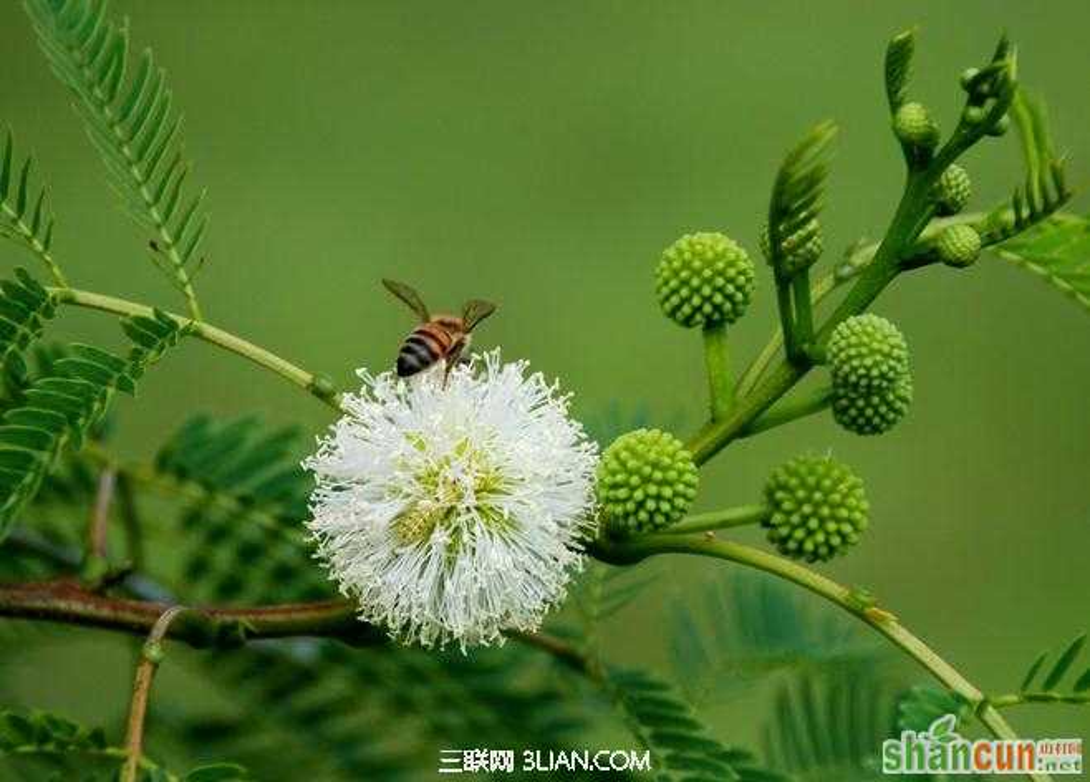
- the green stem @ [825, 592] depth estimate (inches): 7
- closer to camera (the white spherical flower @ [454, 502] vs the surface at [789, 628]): white spherical flower @ [454, 502]
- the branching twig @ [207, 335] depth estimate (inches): 8
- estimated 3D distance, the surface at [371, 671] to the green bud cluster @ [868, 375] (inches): 3
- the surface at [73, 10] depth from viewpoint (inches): 8
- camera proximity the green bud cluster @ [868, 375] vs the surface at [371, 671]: green bud cluster @ [868, 375]
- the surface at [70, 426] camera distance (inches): 7
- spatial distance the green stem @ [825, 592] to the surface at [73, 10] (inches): 3
